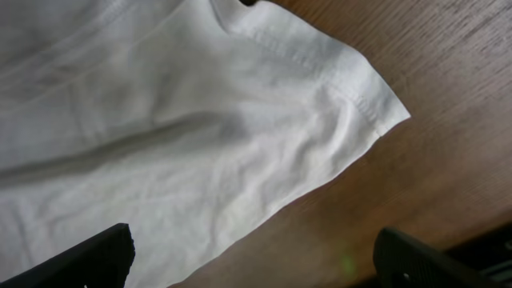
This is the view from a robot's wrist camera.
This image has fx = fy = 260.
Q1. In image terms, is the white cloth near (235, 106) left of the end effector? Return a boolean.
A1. true

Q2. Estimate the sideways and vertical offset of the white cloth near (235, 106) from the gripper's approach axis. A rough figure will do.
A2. left by 0.01 meters and up by 0.03 meters

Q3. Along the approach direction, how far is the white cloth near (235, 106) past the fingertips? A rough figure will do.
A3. 0.08 meters

